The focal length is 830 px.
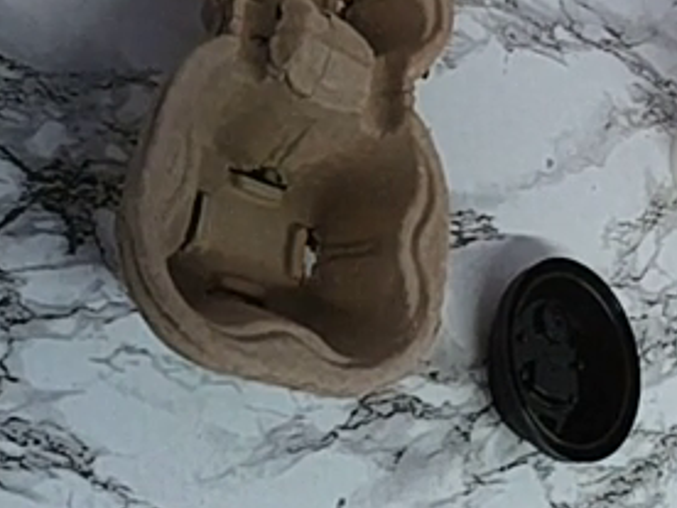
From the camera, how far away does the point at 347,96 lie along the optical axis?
10.45 inches

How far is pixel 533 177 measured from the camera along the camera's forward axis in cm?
38.8

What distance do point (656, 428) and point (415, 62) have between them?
23.7 cm

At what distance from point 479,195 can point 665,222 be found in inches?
5.78

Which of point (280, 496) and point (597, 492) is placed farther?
point (597, 492)

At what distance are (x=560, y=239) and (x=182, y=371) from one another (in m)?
0.20

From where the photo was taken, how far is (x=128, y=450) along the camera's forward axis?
253mm

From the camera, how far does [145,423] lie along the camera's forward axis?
0.26 m

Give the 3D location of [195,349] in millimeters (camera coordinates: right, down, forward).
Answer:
(-38, 26, 218)

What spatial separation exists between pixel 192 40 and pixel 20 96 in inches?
2.82

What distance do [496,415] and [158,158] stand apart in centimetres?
19.1

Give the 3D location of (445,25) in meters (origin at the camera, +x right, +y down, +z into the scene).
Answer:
(0.040, -0.084, 0.297)

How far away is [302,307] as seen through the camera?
0.28 metres

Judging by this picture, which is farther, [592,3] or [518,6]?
[592,3]

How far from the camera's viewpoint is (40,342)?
24.5cm

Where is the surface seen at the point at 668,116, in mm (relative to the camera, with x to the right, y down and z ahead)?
(202, -81, 474)

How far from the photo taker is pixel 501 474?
0.34 meters

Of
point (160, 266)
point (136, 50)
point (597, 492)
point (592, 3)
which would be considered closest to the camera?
point (160, 266)

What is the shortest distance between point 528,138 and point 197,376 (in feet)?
0.68

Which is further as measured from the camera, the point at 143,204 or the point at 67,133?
the point at 67,133

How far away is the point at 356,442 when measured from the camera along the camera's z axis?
30.1 cm

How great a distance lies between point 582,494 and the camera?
36.0 centimetres

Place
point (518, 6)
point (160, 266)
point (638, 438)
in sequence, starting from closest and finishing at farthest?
1. point (160, 266)
2. point (638, 438)
3. point (518, 6)
